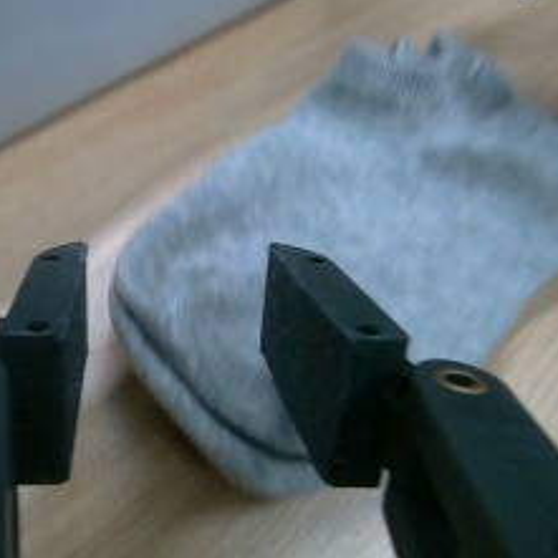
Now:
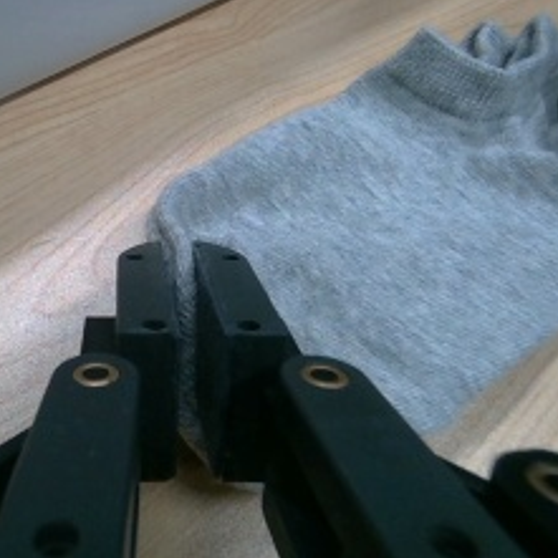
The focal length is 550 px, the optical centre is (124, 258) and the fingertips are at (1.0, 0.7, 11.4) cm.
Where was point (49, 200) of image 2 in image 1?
[2, 274]
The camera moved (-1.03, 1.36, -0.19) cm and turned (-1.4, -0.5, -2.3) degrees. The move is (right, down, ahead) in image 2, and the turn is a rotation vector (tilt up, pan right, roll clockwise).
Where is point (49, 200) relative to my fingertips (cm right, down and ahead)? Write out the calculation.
Match in image 1: (2, 274)
Lens distortion: small
Without the rotation = (2, 274) rotated by (1.4, 0.5, 2.3) degrees = (7, 256)
Parallax in y = 256 - 200 = 56 px
Pixels from centre = 256 - 258 = -2 px
Depth = (focal length × move down - pixels from centre × move ahead) / parallax = (550 × 1.36 - (-2) × (-0.19)) / 56 = (748 - 0.38) / 56 = 747.62 / 56 = 13.4 cm
Right of the camera = (x - centre x) × depth / focal length = (49 - 124) × 13.4 / 550 = -1.8 cm
Down from the camera = (y - centre y) × depth / focal length = (200 - 258) × 13.4 / 550 = -1.4 cm
From the fingertips = (right, down, depth) - fingertips = (-1.8, -1.4, 13.4) - (1.0, 0.7, 11.4) = (-2.8, -2.1, 2.0) cm
Between the fingers? no
